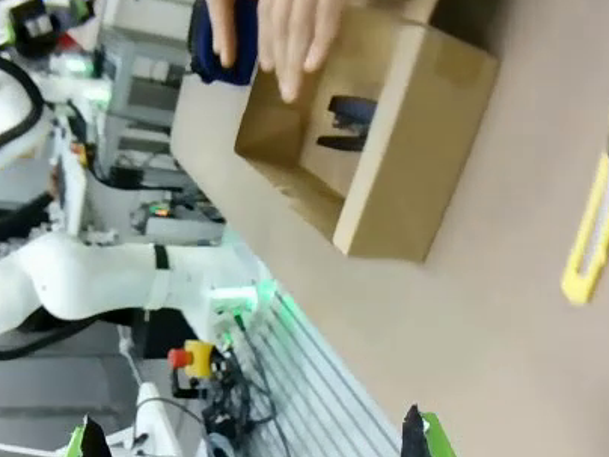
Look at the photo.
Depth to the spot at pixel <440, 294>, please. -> 17.7 in
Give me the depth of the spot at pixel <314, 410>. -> 32.1 in
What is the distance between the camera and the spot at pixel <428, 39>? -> 14.5 in
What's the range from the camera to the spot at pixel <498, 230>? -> 15.9 in
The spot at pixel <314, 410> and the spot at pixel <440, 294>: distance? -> 17.4 in
